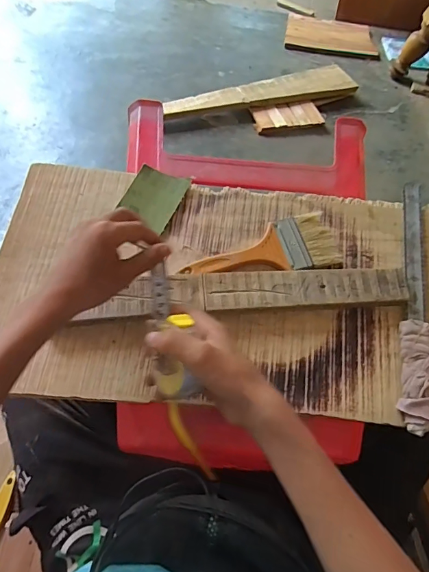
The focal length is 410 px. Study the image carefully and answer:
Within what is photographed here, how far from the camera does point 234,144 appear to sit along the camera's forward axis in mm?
1116

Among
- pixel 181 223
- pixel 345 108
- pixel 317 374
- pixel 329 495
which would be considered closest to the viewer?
pixel 329 495

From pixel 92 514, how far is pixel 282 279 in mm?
323

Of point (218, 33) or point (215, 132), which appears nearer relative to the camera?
point (215, 132)

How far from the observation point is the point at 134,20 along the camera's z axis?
4.603 ft

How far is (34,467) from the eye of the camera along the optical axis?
1.527 feet

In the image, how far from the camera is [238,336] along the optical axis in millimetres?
449

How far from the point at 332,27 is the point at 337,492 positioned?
1628mm

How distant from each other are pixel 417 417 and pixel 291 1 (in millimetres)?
2324

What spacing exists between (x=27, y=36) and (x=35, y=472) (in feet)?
4.56

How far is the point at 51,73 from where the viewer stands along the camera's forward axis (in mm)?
1212

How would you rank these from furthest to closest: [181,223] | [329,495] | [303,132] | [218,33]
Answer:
[218,33] → [303,132] → [181,223] → [329,495]

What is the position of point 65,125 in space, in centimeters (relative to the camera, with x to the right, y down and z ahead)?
(-39.7, -42.6, 109.8)

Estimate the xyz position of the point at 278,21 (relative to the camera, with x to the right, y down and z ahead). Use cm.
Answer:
(23.3, -96.1, 150.0)

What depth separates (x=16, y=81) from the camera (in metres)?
1.18

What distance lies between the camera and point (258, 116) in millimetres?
1145

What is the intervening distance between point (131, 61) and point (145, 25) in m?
0.23

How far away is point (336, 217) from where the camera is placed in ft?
1.68

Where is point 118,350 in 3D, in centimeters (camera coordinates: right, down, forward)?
(-10.1, 6.7, 43.4)

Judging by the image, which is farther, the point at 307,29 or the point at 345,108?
the point at 307,29

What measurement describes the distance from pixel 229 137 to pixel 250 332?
0.81 m

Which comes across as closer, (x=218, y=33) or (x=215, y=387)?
(x=215, y=387)

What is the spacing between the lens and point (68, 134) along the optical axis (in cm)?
107.8
